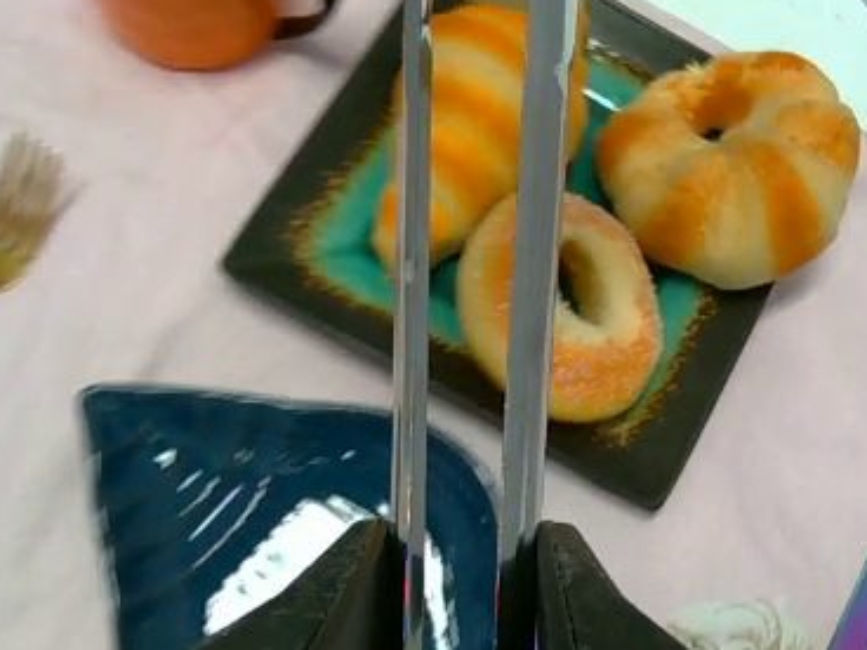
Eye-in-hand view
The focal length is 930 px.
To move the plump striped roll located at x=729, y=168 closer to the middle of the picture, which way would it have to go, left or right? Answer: left
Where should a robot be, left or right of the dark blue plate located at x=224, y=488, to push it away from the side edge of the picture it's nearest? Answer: left
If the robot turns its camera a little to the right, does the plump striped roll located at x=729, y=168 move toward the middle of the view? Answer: yes
